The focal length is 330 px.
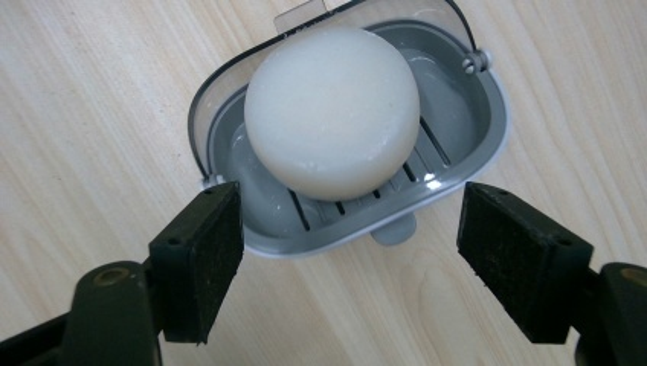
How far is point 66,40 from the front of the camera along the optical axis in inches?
6.90

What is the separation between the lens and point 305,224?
171 millimetres

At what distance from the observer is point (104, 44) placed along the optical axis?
0.577ft

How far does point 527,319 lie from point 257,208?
0.131 m

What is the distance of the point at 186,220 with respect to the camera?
2.92 inches

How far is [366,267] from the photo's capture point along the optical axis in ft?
0.639

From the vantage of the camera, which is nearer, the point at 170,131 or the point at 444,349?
the point at 170,131

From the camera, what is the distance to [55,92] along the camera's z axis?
178 millimetres

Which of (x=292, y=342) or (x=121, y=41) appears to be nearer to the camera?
(x=121, y=41)

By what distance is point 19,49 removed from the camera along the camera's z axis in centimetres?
17.5

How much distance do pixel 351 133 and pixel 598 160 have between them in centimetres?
16.6

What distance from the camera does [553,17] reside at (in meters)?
0.184

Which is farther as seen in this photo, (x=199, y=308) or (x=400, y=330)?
(x=400, y=330)

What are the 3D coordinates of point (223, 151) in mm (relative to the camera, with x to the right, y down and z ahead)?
(-53, -17, 178)

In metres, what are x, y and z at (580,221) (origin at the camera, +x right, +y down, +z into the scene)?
(0.156, 0.024, 0.199)

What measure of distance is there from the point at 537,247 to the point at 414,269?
13.4 cm

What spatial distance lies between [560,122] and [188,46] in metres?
0.215

